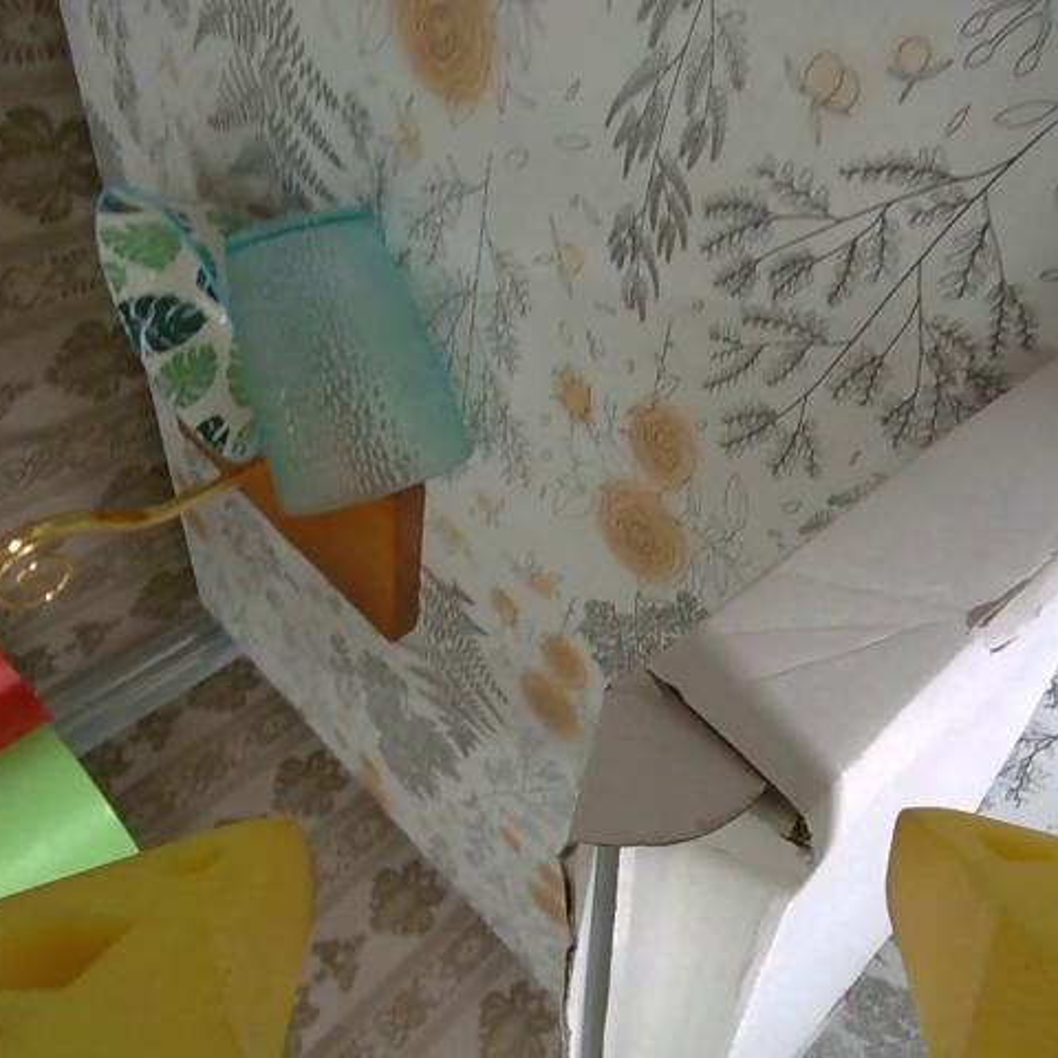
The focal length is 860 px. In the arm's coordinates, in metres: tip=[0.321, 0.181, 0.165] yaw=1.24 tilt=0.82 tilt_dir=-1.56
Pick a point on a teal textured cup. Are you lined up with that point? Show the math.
Teal textured cup: pixel (360, 424)
Going straight down, the gripper lands at: (842, 625)
Offset right in the picture ≈ -0.200 m
Offset up in the picture ≈ -0.073 m, after correcting for the viewing angle (in raw pixels, the point is above the landing spot)
Picture right, in the arm's axes = (cos(yaw), sin(yaw)) = (cos(1.24), sin(1.24)) = (0.325, 0.946)
Picture up, in the arm's axes = (-sin(yaw), cos(yaw)) = (-0.946, 0.325)
Move = offset right * picture right + offset up * picture up = -0.200 * (0.325, 0.946) + (-0.073) * (-0.946, 0.325) = (0.004, -0.213) m
Target = tip + move = (0.321, 0.181) + (0.004, -0.213) = (0.325, -0.032) m
Distance to move = sqrt(0.004^2 + (-0.213)^2) = 0.213 m
Lined up (within 0.02 m)? 0.213 >= 0.02, so no
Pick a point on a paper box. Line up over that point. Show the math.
Paper box: pixel (876, 673)
Going straight down, the gripper lands at: (842, 625)
Offset right in the picture ≈ 0.007 m
Offset up in the picture ≈ -0.005 m
Picture right, in the arm's axes = (cos(yaw), sin(yaw)) = (cos(1.24), sin(1.24)) = (0.325, 0.946)
Picture up, in the arm's axes = (-sin(yaw), cos(yaw)) = (-0.946, 0.325)
Move = offset right * picture right + offset up * picture up = 0.007 * (0.325, 0.946) + (-0.005) * (-0.946, 0.325) = (0.007, 0.005) m
Target = tip + move = (0.321, 0.181) + (0.007, 0.005) = (0.328, 0.186) m
Distance to move = sqrt(0.007^2 + 0.005^2) = 0.009 m
Lined up already (within 0.02 m)? 0.009 < 0.02, so yes
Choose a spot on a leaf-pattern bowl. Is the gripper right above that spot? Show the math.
Leaf-pattern bowl: pixel (159, 247)
Going straight down, the gripper lands at: (842, 625)
Offset right in the picture ≈ -0.375 m
Offset up in the picture ≈ -0.060 m, after correcting for the viewing angle (in raw pixels, the point is above the landing spot)
Picture right, in the arm's axes = (cos(yaw), sin(yaw)) = (cos(1.24), sin(1.24)) = (0.325, 0.946)
Picture up, in the arm's axes = (-sin(yaw), cos(yaw)) = (-0.946, 0.325)
Move = offset right * picture right + offset up * picture up = -0.375 * (0.325, 0.946) + (-0.060) * (-0.946, 0.325) = (-0.065, -0.374) m
Target = tip + move = (0.321, 0.181) + (-0.065, -0.374) = (0.256, -0.193) m
Distance to move = sqrt((-0.065)^2 + (-0.374)^2) = 0.380 m
Lined up (within 0.02 m)? 0.380 >= 0.02, so no
